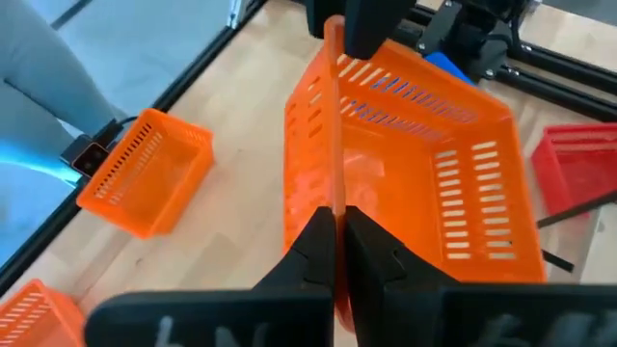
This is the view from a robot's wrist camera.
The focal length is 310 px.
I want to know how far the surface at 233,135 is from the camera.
That's 46.8 centimetres.
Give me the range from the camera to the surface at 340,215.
The depth is 9.9 centimetres.
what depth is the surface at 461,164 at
Close to 23.2 centimetres.
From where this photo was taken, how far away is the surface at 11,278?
Roughly 40.5 centimetres.
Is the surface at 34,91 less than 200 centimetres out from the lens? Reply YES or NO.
YES
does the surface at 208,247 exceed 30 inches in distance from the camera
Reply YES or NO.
NO
